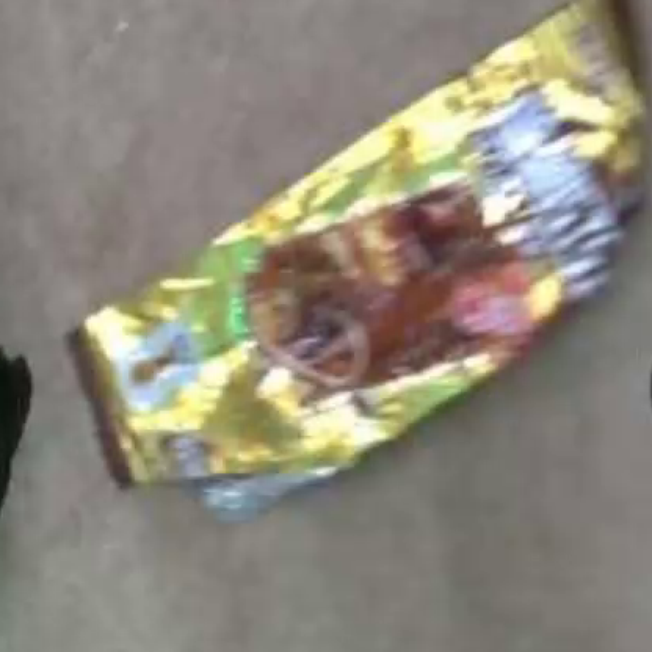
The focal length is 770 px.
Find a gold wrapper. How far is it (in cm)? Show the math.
Location: (406, 270)
Edges: (109, 465), (641, 113)
Size in pixels = √((641 − 109)² + (465 − 113)²) = 638 px
Actual size ≈ 19.9 cm
Depth = focal length × actual size ÷ size in pixels = 770 × 19.9 ÷ 638 = 24.0 cm
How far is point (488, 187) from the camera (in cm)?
23.4
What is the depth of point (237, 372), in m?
0.269
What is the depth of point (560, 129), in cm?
22.6
